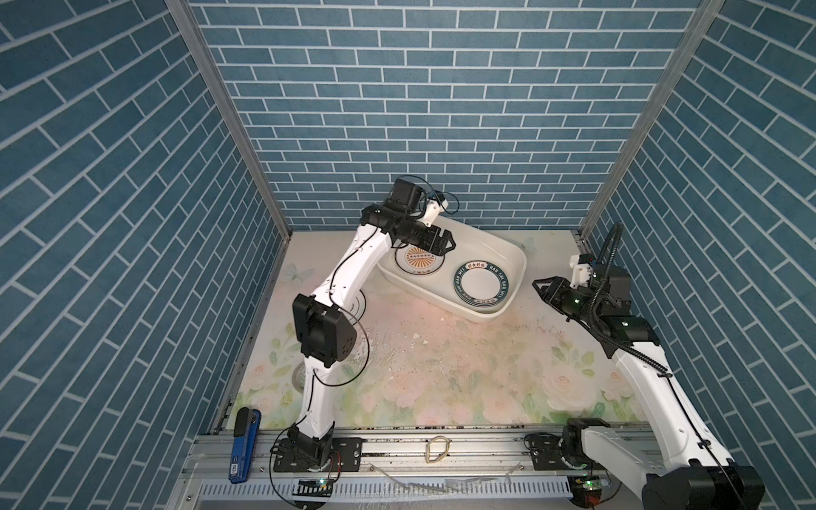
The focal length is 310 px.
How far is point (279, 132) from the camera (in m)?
0.957
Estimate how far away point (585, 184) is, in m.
1.110
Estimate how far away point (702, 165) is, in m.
0.745
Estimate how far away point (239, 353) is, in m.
0.961
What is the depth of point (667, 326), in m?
0.850
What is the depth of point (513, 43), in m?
0.777
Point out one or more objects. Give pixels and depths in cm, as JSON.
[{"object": "aluminium base rail", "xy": [206, 454], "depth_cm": 76.3}, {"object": "beige rubber band loop", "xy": [428, 443], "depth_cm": 78.0}]
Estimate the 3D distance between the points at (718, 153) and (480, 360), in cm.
75.9
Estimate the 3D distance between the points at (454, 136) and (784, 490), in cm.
106.5
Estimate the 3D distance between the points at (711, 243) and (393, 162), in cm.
87.4
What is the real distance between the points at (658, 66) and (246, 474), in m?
1.437
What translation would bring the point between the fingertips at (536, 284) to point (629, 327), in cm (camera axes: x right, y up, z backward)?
7.0, -5.3, 25.0
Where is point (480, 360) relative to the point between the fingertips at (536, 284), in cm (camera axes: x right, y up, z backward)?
-12.2, -22.8, -11.7
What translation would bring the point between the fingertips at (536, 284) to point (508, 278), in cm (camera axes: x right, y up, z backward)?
0.6, 0.0, -28.9
